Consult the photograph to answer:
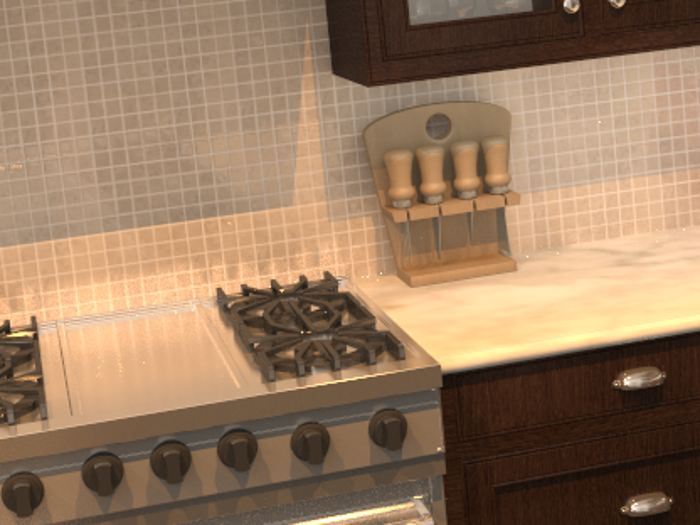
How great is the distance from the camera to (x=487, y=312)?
2.76m

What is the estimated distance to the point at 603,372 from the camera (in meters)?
2.61

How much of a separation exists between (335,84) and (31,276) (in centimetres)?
72

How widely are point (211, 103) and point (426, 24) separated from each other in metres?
0.50

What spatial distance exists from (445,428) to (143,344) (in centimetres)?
60

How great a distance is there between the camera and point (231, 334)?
2.79 meters

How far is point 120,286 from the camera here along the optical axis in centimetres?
300

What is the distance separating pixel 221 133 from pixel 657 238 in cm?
96

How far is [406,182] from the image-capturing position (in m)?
2.96

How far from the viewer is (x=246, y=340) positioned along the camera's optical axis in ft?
8.74

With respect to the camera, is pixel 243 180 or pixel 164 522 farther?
pixel 243 180

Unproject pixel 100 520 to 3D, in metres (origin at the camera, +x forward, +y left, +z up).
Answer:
(2.41, 0.40, -0.41)

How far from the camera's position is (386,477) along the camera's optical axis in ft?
8.23

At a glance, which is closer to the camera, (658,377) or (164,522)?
(164,522)

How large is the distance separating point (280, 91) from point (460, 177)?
40 cm

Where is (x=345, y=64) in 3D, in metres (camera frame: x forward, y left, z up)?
(2.88, 0.01, 0.39)

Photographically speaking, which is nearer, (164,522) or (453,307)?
(164,522)

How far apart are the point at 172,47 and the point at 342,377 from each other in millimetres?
850

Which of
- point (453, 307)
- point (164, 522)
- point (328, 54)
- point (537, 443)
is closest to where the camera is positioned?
point (164, 522)

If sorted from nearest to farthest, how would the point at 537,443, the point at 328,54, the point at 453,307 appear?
the point at 537,443 → the point at 453,307 → the point at 328,54

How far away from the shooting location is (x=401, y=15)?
8.90ft

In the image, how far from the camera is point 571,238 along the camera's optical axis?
320 cm

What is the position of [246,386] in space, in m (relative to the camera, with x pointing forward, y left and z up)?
(2.45, 0.17, -0.20)
